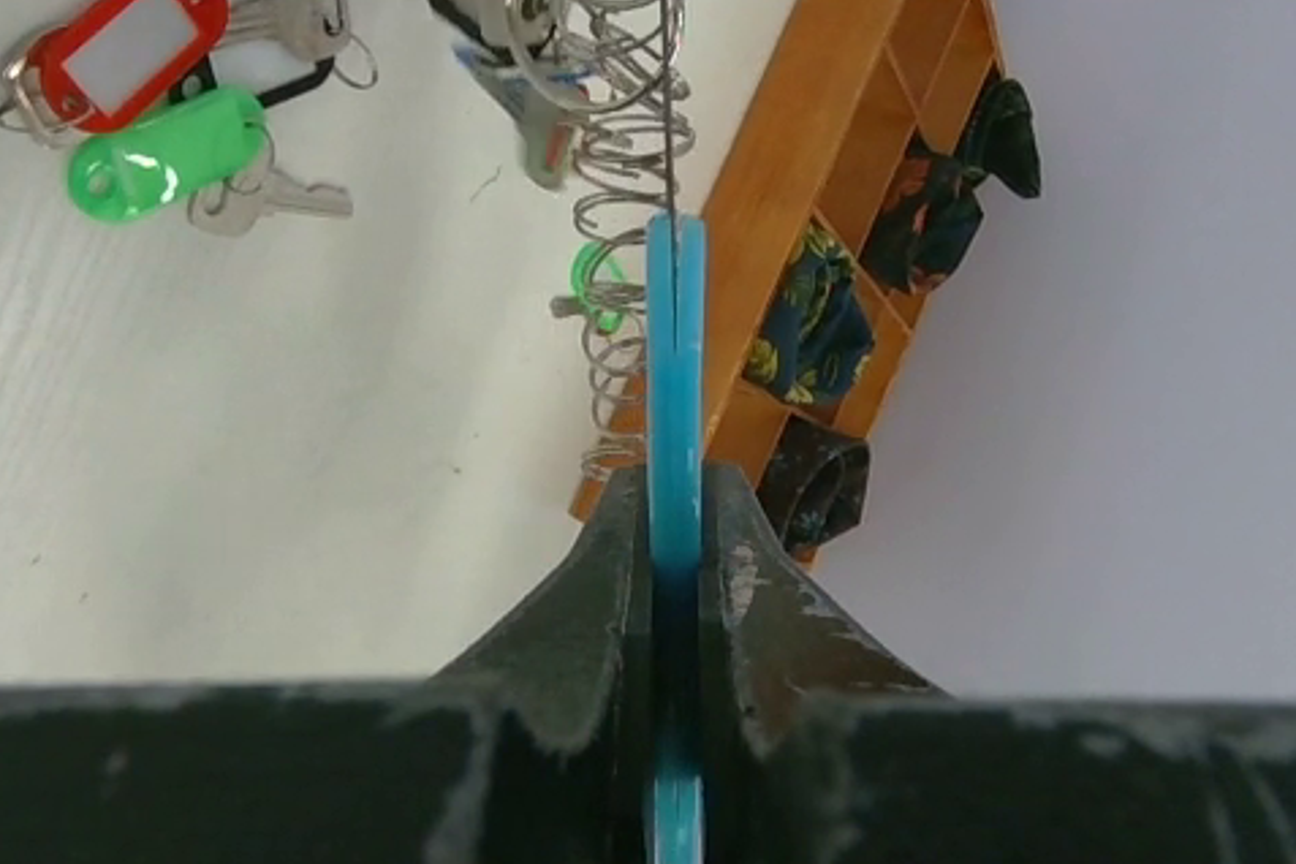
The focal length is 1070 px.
If the photo were flipped upside down, which of the red-tagged key at pixel (142, 36) or the green tag at pixel (123, 175) would end up nearer the bottom edge? the red-tagged key
If you slide a sheet of paper up over the printed photo from its bottom edge, which of the green tag at pixel (123, 175) or the red-tagged key at pixel (142, 36) gets hidden first? the green tag
